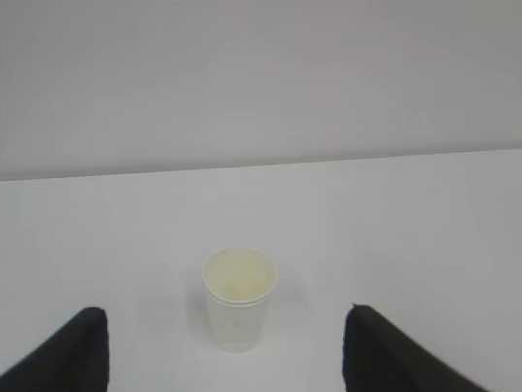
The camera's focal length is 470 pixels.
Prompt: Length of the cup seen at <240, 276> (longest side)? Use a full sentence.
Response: End to end, the cup seen at <240, 276> spans about 10.4 centimetres.

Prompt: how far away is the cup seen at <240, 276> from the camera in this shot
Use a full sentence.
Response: The cup seen at <240, 276> appears at a camera distance of 49.0 centimetres.

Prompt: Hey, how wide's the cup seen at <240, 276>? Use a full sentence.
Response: From the image, the width of the cup seen at <240, 276> is estimated at 5.4 centimetres.

